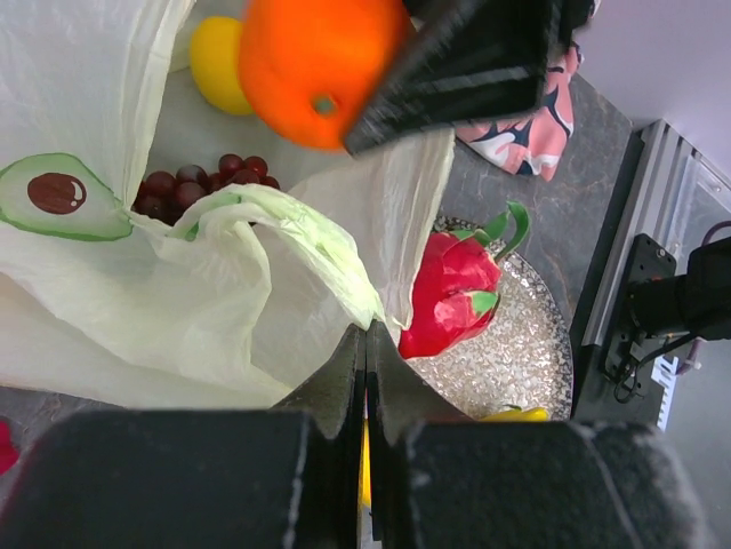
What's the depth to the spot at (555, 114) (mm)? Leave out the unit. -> 508
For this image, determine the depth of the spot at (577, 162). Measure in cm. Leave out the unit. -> 56.2
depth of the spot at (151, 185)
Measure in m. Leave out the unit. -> 0.309
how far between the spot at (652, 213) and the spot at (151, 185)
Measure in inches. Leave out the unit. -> 23.7
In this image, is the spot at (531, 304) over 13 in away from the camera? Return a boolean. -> True
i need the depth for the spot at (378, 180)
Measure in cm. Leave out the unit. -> 20.6
